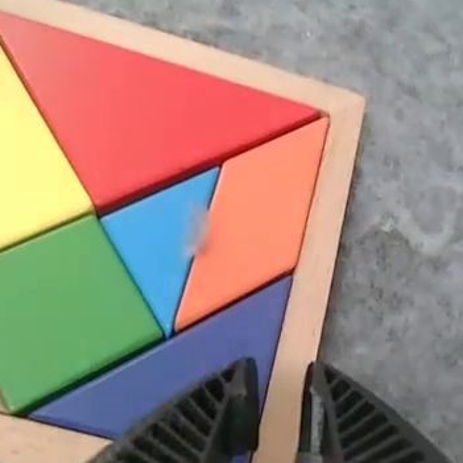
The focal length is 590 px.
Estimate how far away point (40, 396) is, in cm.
12.8
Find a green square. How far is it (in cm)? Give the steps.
Position in the image: (54, 309)
Edges: (20, 244), (87, 375)
Size in pixels = √((87 - 20)² + (375 - 244)²) = 147 px
Actual size ≈ 3.5 cm
Depth = focal length · actual size / size in pixels = 590 · 3.5 / 147 = 14.0 cm
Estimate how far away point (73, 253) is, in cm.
14.0
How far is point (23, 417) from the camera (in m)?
0.127
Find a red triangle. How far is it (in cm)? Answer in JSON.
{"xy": [139, 120], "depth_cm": 15.6}
